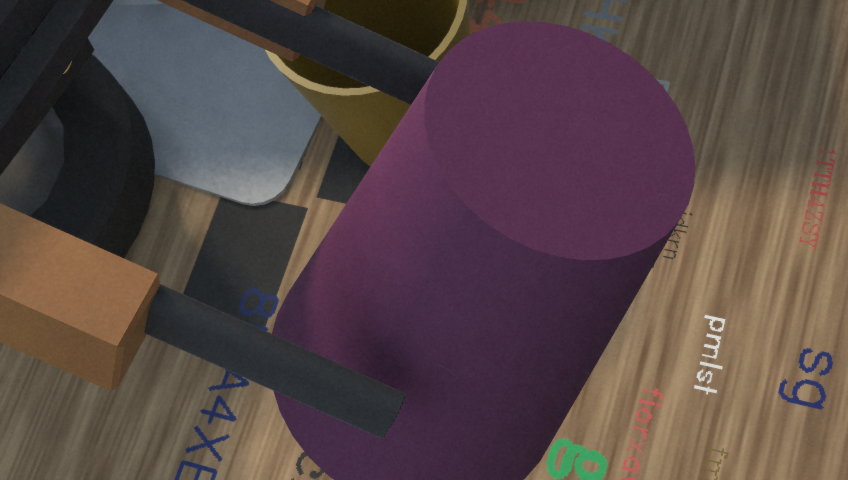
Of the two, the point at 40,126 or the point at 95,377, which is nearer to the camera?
the point at 95,377

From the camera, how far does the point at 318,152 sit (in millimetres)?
587

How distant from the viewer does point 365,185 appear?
0.247m

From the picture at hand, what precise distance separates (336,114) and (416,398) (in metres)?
0.274

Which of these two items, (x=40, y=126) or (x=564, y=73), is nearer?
(x=564, y=73)

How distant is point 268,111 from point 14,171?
12.0cm

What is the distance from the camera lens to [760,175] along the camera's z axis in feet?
1.780

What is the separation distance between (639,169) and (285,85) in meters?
0.395

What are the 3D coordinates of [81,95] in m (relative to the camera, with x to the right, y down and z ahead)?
(-0.152, -0.064, 0.578)

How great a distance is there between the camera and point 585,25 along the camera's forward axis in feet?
1.926

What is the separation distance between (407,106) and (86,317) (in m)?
0.290

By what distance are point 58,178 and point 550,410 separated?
35.9 centimetres

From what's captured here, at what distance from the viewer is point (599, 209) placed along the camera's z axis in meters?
0.218

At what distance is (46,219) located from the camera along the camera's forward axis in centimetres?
55.6

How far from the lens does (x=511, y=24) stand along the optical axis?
0.233m

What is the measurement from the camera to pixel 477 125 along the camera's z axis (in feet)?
0.721

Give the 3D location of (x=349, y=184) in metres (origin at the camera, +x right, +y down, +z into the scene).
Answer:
(-0.033, -0.025, 0.578)

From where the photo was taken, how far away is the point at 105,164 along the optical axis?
1.843ft

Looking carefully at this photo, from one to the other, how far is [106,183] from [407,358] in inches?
13.55

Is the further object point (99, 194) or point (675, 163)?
point (99, 194)

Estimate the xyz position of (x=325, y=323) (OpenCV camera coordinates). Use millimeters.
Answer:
(-20, 17, 261)
